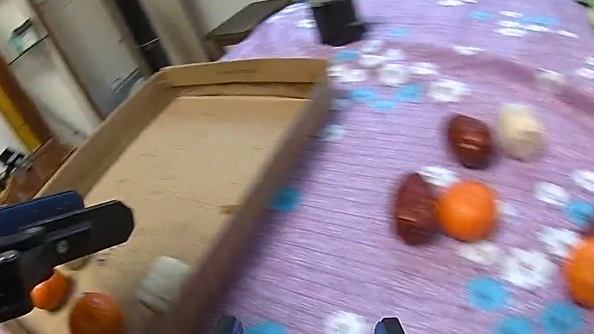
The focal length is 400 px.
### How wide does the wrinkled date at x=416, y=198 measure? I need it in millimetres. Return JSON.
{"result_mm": 23}

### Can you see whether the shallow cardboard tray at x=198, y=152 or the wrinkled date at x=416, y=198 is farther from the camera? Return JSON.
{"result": "shallow cardboard tray"}

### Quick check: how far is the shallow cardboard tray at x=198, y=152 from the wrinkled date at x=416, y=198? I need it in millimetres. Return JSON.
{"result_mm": 198}

